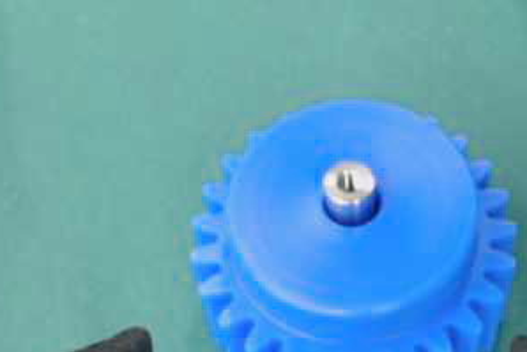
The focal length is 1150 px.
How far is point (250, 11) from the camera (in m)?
0.349
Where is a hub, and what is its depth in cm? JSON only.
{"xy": [347, 186], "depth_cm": 26.6}
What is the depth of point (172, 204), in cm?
32.0
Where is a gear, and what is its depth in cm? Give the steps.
Location: (351, 260)
Edges: (191, 263), (515, 263)
Apparent size = 515 - 191 = 324 px
Actual size ≈ 7.8 cm
Distance from the camera = focal length × actual size / apparent size = 1150 × 7.8 / 324 = 27.7 cm
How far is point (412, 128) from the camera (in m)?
0.275
